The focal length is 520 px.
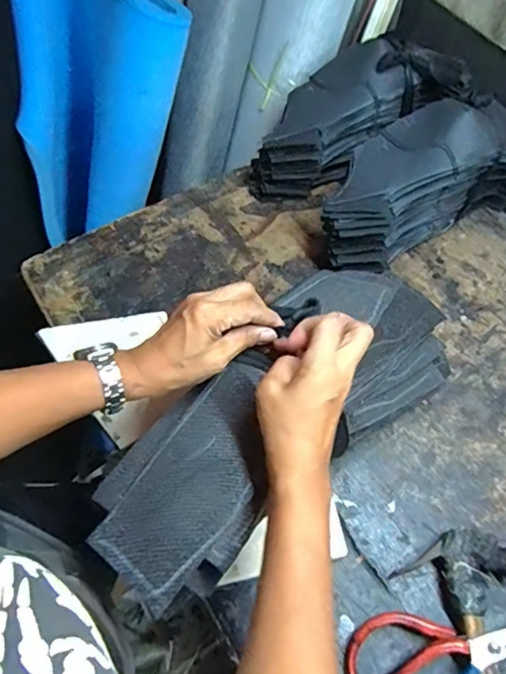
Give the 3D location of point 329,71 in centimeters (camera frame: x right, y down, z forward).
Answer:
(10.1, -35.0, 68.4)

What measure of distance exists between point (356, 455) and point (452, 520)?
11.3cm

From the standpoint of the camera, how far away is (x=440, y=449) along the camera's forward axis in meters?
0.57

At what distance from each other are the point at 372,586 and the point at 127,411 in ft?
0.98

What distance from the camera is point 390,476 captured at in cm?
55.0

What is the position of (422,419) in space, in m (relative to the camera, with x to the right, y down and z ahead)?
(0.190, 0.092, 0.583)

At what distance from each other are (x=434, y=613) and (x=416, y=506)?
0.10m

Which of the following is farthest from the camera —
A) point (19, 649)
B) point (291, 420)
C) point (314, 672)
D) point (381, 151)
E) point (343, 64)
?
point (343, 64)

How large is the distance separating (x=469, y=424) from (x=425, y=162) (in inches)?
11.81

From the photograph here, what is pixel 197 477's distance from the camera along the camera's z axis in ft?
1.33

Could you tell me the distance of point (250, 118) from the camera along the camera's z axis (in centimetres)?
82.2

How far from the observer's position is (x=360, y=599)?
1.596 ft

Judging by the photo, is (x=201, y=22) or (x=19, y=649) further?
(x=201, y=22)

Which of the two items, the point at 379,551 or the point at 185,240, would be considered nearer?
the point at 379,551

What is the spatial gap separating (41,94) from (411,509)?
0.72m

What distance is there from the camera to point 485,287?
68.1 centimetres

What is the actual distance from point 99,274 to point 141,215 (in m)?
0.11

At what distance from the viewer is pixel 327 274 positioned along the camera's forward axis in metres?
0.56

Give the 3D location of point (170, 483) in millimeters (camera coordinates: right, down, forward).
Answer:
(-64, 114, 404)

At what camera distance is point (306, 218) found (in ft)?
2.41

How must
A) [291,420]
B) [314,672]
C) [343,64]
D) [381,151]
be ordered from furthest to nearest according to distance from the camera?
[343,64] > [381,151] > [291,420] > [314,672]

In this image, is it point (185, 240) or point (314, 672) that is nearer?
point (314, 672)

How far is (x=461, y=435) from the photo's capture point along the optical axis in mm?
574
